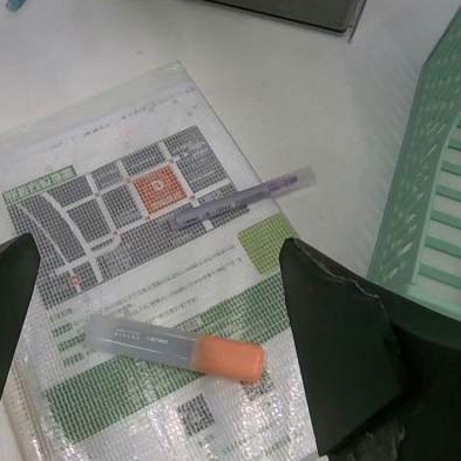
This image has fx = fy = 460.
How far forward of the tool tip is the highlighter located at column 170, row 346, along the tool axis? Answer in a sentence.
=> Ignoring sideways offset, the highlighter located at column 170, row 346 is ahead of the fingertips along the gripper's pointing direction by 1.3 in.
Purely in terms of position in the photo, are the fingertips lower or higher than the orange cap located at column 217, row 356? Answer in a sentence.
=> In the photo, the fingertips appear higher than the orange cap located at column 217, row 356.
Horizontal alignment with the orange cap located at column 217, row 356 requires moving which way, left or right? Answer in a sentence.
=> From the hand's current position, the orange cap located at column 217, row 356 is to the right.
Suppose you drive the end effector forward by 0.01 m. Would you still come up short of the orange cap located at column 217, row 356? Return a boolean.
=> True
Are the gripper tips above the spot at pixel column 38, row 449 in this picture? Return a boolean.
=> True.
